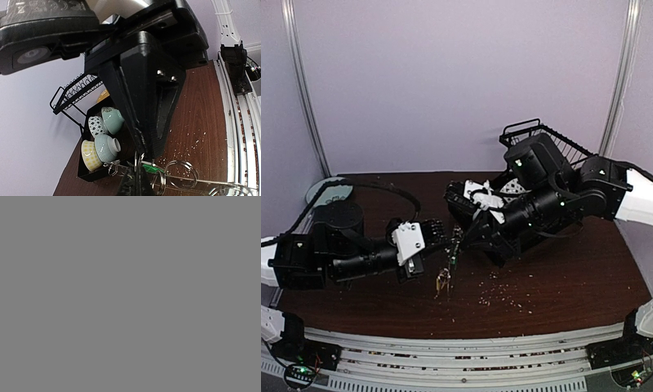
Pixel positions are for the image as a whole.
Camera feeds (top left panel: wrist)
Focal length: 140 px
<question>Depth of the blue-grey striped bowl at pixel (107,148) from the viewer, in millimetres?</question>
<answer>410 millimetres</answer>
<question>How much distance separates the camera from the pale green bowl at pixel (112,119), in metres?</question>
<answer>0.50 metres</answer>
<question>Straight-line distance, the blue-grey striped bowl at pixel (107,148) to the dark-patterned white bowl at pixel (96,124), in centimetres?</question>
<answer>13 centimetres</answer>
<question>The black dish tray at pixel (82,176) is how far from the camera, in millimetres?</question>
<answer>399 millimetres</answer>
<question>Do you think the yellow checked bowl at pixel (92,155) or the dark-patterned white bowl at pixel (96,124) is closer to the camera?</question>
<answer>the yellow checked bowl</answer>
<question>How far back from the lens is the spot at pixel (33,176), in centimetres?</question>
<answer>46 centimetres</answer>
